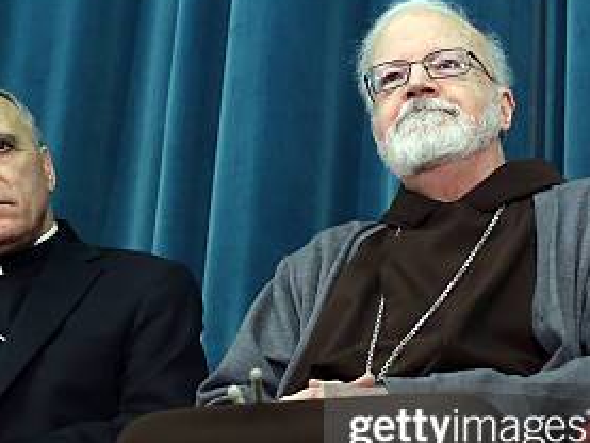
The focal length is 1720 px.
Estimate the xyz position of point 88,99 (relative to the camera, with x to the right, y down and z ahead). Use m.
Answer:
(-0.43, -0.25, 3.57)

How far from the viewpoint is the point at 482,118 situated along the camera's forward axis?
2857mm

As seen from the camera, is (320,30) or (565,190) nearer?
(565,190)

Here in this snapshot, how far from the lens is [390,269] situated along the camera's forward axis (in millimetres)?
2663

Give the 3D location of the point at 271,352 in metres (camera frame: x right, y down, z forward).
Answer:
(-0.04, 0.20, 2.68)

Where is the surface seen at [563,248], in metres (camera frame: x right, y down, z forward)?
(0.39, 0.04, 2.51)

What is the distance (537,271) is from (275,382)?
43cm

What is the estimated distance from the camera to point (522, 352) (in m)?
2.45

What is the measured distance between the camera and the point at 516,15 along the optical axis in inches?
130

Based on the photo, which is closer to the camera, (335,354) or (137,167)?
(335,354)

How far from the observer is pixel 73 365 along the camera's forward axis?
2.73m

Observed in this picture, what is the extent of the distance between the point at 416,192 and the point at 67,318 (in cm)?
61

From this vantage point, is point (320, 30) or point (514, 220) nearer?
point (514, 220)

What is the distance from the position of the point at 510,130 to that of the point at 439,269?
25.1 inches

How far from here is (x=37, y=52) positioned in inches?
144

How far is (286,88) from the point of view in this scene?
3.31 metres

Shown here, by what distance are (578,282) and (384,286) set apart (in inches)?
12.7

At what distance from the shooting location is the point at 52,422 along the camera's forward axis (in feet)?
8.76

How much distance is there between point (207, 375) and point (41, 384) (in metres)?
0.27

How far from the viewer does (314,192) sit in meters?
3.27

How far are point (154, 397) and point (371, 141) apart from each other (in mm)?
916
